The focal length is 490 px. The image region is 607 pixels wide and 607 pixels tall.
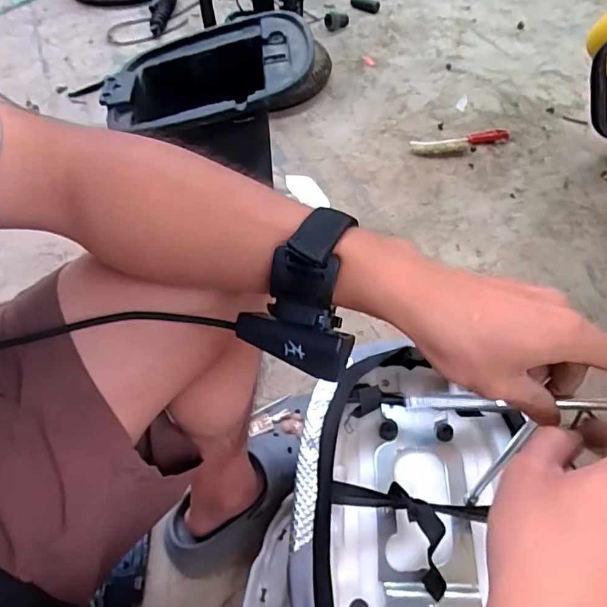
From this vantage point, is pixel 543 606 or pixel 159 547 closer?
pixel 543 606

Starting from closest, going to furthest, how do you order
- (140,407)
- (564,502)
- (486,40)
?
1. (564,502)
2. (140,407)
3. (486,40)

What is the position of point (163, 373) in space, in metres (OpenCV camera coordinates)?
(-0.100, 0.049, 0.365)

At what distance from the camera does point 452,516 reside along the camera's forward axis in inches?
19.94

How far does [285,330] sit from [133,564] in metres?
0.453

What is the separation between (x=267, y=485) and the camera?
59.8 cm

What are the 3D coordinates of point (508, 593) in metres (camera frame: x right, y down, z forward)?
(0.077, 0.108, 0.188)

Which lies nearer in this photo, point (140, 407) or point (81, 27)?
point (140, 407)

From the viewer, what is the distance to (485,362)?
0.838 ft

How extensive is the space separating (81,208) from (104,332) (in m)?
0.088

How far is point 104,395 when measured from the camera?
13.60 inches

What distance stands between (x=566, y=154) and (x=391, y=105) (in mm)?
407

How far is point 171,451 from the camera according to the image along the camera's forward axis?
48.7 cm

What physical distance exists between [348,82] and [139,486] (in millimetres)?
1054

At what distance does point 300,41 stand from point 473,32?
915mm

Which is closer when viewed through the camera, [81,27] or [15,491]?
[15,491]

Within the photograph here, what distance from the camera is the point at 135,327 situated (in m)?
0.334

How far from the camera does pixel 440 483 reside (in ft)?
1.840

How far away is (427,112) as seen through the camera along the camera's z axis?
1.109 m

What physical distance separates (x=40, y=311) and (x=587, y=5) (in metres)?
1.688

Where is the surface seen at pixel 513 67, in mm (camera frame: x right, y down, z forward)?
(554, -621, 1225)

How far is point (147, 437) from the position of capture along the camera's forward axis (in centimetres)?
48.3

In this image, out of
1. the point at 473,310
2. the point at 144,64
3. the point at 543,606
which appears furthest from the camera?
the point at 144,64
